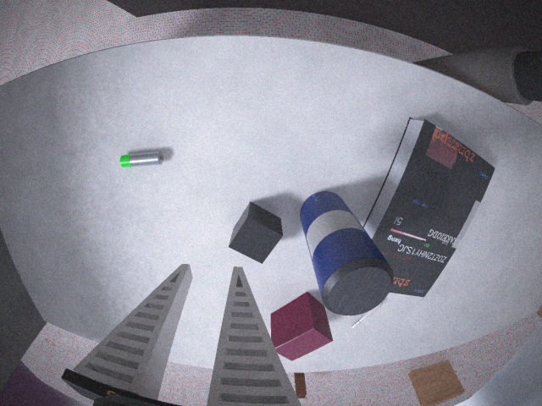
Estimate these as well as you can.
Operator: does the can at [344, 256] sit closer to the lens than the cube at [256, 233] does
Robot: yes
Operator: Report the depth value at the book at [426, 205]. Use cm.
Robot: around 23.8 centimetres
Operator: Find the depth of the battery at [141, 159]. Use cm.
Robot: around 23.3 centimetres
